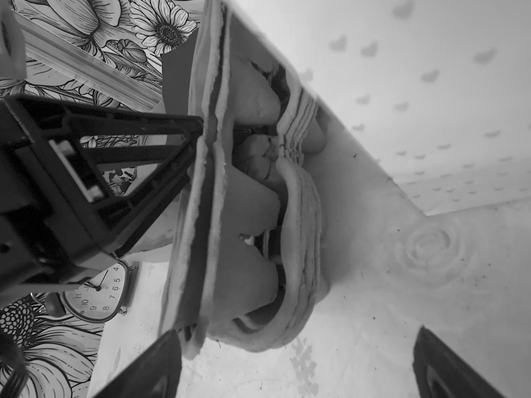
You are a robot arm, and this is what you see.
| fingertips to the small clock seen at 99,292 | 408mm |
